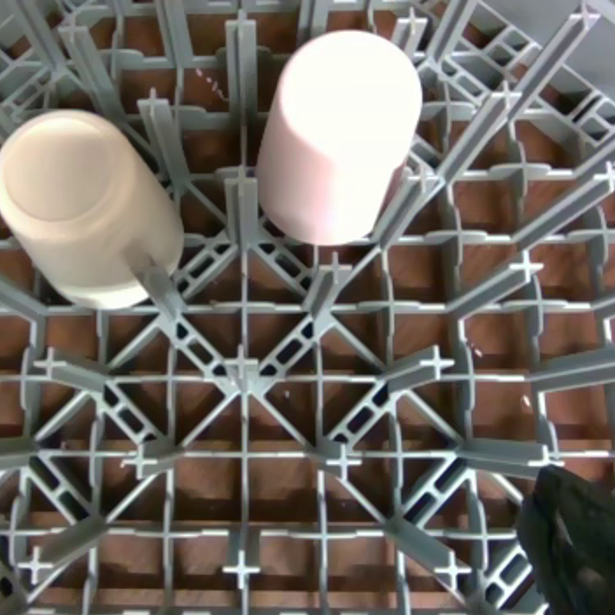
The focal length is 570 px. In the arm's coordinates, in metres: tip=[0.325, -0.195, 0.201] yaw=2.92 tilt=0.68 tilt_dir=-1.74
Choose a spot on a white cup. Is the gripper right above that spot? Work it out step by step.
White cup: at (83, 200)
Spot straight below the gripper: (252, 477)
Offset right in the picture ~ -0.063 m
Offset up in the picture ~ 0.105 m
Picture right, in the arm's axes = (cos(yaw), sin(yaw)) = (cos(2.92), sin(2.92)) = (-0.976, 0.220)
Picture up, in the arm's axes = (-sin(yaw), cos(yaw)) = (-0.220, -0.976)
Move = offset right * picture right + offset up * picture up = -0.063 * (-0.976, 0.220) + 0.105 * (-0.220, -0.976) = (0.038, -0.116) m
Goal = tip + move = (0.325, -0.195) + (0.038, -0.116) = (0.363, -0.311) m
Length of the move = sqrt(0.038**2 + (-0.116)**2) = 0.122 m
Lined up (within 0.02 m)? 0.122 >= 0.02, so no
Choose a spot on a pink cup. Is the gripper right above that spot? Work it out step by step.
Pink cup: at (342, 120)
Spot straight below the gripper: (252, 477)
Offset right in the picture ~ 0.038 m
Offset up in the picture ~ 0.140 m
Picture right, in the arm's axes = (cos(yaw), sin(yaw)) = (cos(2.92), sin(2.92)) = (-0.976, 0.220)
Picture up, in the arm's axes = (-sin(yaw), cos(yaw)) = (-0.220, -0.976)
Move = offset right * picture right + offset up * picture up = 0.038 * (-0.976, 0.220) + 0.140 * (-0.220, -0.976) = (-0.068, -0.128) m
Goal = tip + move = (0.325, -0.195) + (-0.068, -0.128) = (0.257, -0.323) m
Length of the move = sqrt((-0.068)**2 + (-0.128)**2) = 0.145 m
Lined up (within 0.02 m)? 0.145 >= 0.02, so no
